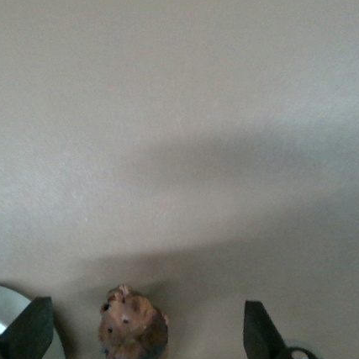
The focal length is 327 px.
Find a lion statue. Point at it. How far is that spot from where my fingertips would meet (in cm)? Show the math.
Where the fingertips would meet: at (148, 319), depth ≈ 16.4 cm
Lion statue: at (134, 331), depth ≈ 15.2 cm
Ahead = object depth - fingertip depth = 15.2 - 16.4 = -1.2 cm
Right of the fingertips ≈ -0.6 cm
Down from the fingertips ≈ 0.1 cm
Straight-line distance = √(ahead² + right² + down²) = √((-1.2)² + (-0.6)² + 0.1²) = 1.3 cm
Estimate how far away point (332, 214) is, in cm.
21.7
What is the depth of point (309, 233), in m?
0.217
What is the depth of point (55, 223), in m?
0.213
